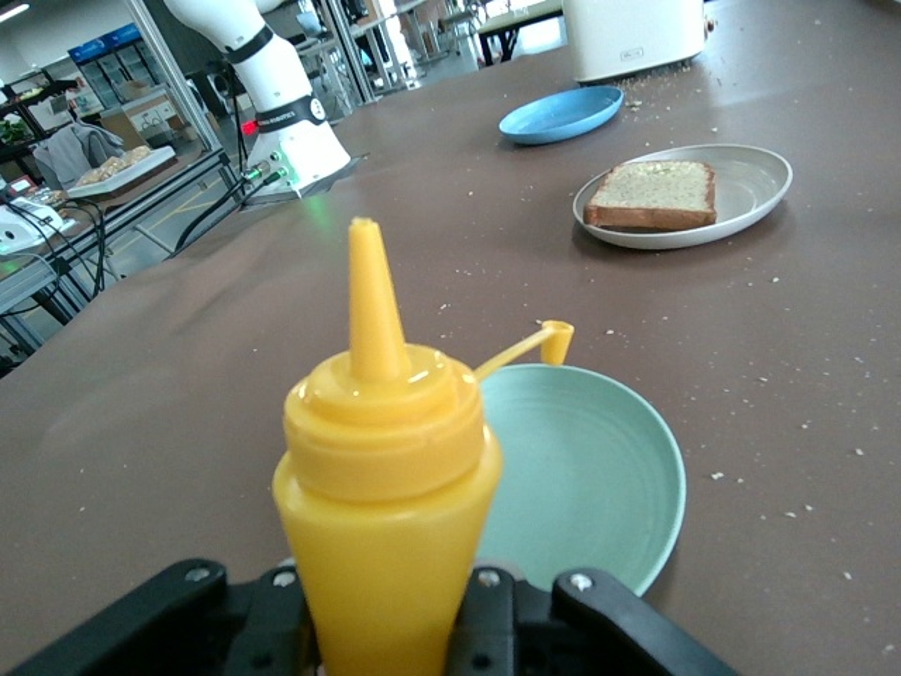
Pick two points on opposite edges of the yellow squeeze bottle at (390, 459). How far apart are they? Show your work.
Physical size ≈ 3.9 cm
Opposite edges: (284, 428), (494, 489)
Apparent size = √((494 − 284)² + (489 − 428)²) = 219 px
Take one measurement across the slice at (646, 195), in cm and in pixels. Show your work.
Physical size ≈ 10.9 cm
Opposite edges: (593, 195), (714, 195)
Apparent size = 714 − 593 = 121 px
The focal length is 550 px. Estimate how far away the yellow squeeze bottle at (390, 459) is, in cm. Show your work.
Depth = focal length × physical size / apparent size = 550 × 3.9 / 219 = 9.8 cm
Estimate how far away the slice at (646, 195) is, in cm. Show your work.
Depth = focal length × physical size / apparent size = 550 × 10.9 / 121 = 49.5 cm
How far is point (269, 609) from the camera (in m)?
0.105
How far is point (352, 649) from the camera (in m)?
0.095
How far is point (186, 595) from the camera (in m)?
0.099
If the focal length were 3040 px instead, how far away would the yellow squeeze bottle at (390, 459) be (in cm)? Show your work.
Depth = focal length × physical size / apparent size = 3040 × 3.9 / 219 = 54.1 cm
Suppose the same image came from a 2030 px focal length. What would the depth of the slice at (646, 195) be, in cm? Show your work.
Depth = focal length × physical size / apparent size = 2030 × 10.9 / 121 = 182.9 cm
